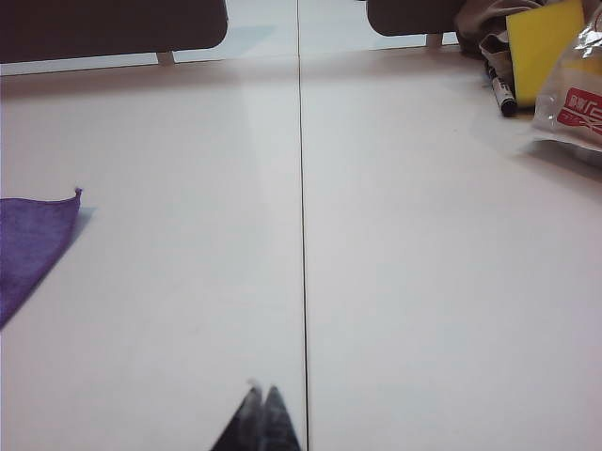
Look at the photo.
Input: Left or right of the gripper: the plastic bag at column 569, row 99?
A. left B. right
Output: B
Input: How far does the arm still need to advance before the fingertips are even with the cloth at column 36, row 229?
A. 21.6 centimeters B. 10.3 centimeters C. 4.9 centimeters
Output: A
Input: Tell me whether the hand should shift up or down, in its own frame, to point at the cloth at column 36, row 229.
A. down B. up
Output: A
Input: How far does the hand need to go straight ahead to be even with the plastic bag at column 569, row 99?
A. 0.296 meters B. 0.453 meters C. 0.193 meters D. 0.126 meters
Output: A
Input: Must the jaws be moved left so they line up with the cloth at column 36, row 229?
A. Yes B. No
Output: A
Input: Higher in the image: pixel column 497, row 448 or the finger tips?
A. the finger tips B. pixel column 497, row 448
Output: A
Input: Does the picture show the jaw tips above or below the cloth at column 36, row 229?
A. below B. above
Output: A
